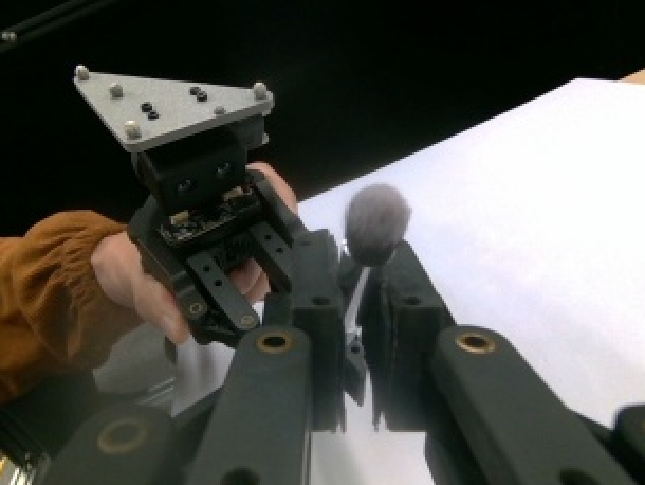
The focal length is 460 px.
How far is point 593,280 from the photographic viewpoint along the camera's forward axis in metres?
0.277

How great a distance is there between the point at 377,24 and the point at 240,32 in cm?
23.4

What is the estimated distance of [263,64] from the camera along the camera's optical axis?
778 mm

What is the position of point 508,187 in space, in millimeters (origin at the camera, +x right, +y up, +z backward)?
(157, 47, -395)

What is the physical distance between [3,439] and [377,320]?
160.7 cm

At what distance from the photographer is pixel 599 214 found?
0.324 m

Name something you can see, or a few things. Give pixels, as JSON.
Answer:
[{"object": "grey tuft", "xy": [377, 221]}]

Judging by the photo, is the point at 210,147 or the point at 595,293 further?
the point at 595,293

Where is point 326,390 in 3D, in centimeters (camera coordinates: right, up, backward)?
(0.1, -2.5, -7.9)

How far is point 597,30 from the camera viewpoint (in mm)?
881

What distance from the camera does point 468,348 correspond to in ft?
0.228

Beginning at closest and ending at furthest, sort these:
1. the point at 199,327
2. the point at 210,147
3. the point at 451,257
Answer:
the point at 199,327 < the point at 210,147 < the point at 451,257

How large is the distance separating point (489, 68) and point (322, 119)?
12.90 inches

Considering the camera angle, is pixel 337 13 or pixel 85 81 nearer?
pixel 85 81

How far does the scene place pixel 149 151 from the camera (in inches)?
7.68

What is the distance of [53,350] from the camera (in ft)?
1.000

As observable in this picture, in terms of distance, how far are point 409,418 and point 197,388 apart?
0.268 meters

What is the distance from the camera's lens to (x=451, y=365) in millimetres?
66
